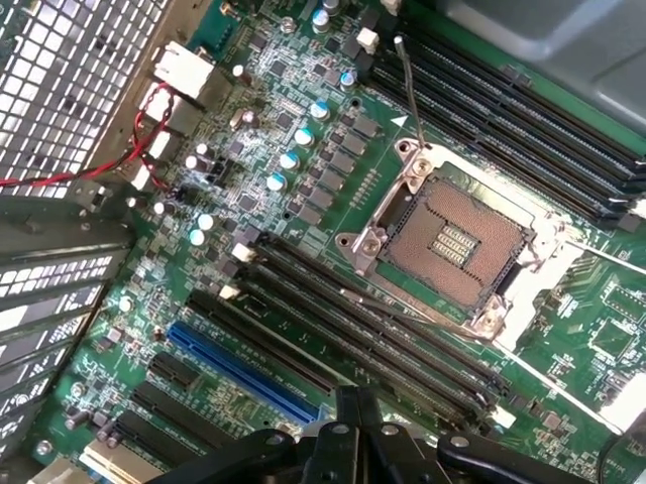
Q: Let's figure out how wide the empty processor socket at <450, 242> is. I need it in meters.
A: 0.059 m.
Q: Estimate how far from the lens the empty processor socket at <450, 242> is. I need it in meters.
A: 0.200 m.
